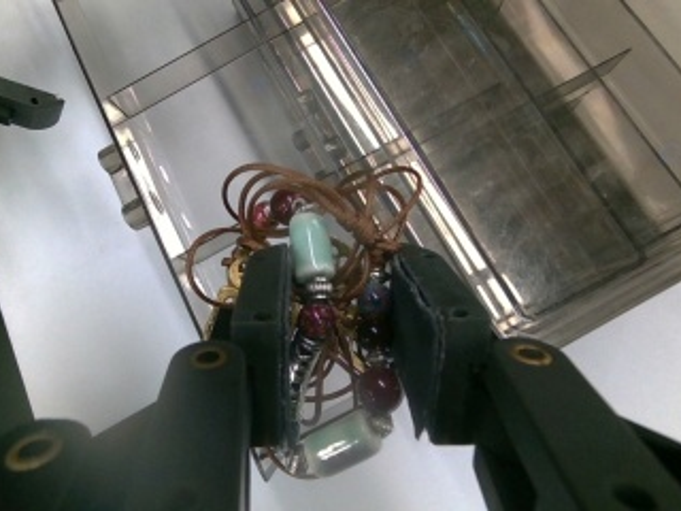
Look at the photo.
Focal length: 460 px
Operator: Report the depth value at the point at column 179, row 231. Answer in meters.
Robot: It's 0.248 m away.
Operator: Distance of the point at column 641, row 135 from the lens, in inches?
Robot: About 9.3 in.
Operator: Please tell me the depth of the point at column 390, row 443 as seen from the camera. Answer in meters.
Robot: The depth is 0.227 m.
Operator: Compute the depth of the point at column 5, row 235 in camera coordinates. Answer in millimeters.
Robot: That's 248 mm.
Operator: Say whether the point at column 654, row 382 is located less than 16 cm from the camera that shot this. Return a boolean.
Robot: false
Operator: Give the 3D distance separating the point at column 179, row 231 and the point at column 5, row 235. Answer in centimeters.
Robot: Roughly 10.4 cm in a straight line.
